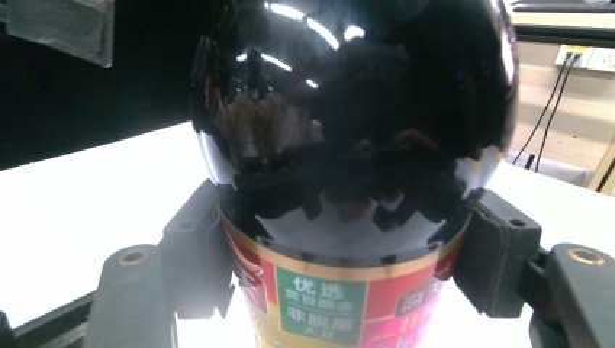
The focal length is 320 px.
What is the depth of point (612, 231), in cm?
27.7
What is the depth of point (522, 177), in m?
0.354
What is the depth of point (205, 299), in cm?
8.2
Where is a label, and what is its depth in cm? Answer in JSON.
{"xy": [321, 306], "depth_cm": 7.1}
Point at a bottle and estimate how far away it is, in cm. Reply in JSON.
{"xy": [353, 100], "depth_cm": 4.9}
